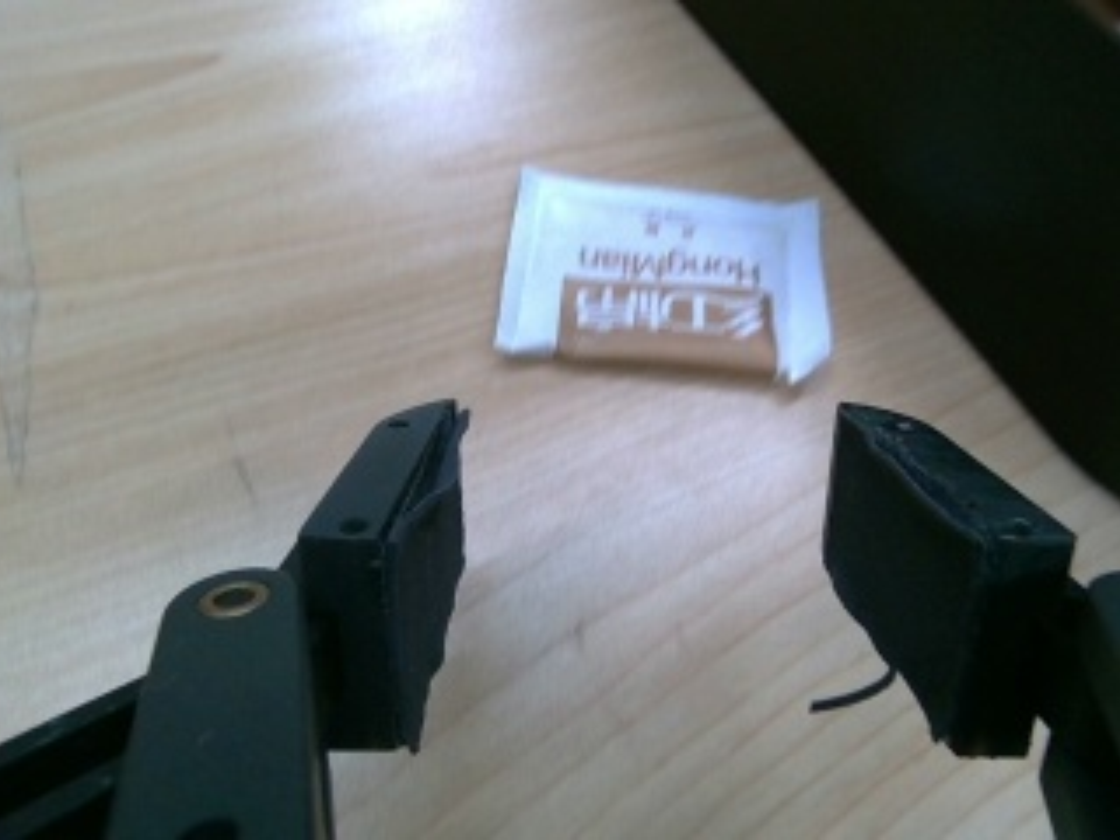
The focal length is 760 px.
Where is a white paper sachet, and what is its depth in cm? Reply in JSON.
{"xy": [656, 274], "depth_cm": 16.0}
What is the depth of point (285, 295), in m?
0.154
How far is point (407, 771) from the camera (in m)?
0.117
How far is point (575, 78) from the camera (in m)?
0.190
